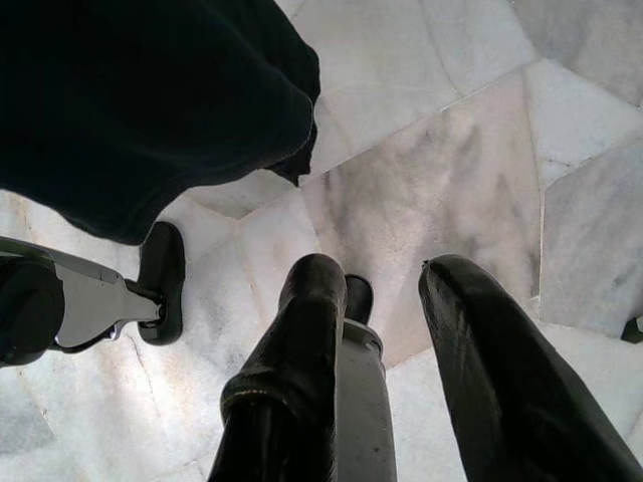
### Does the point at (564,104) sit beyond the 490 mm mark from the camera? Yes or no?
yes

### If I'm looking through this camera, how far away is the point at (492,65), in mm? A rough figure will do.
Depth: 627 mm.

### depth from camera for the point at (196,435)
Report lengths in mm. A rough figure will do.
The point at (196,435) sits about 657 mm away.

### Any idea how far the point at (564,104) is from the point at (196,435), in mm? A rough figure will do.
About 777 mm, straight-line.

